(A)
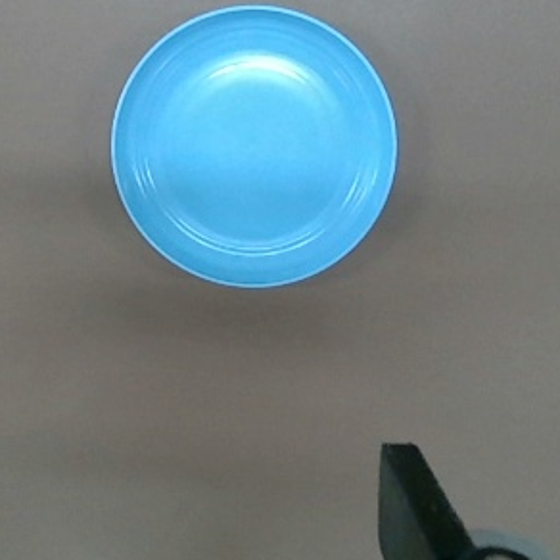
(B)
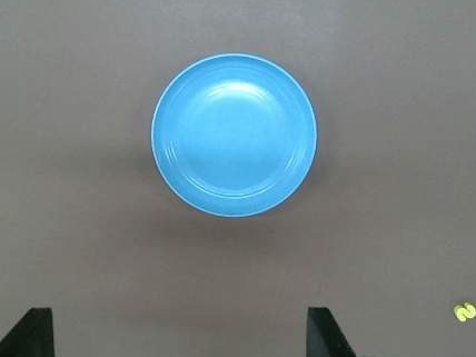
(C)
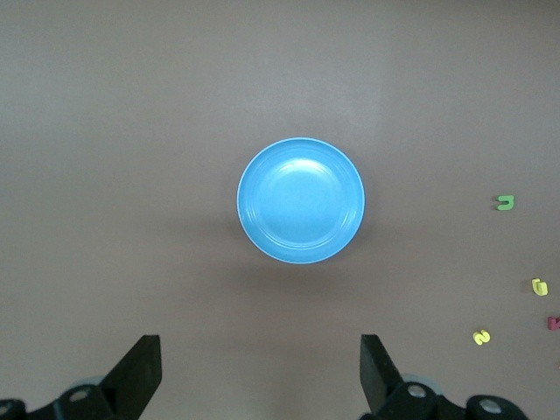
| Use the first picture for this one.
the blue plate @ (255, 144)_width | 19.7 centimetres |
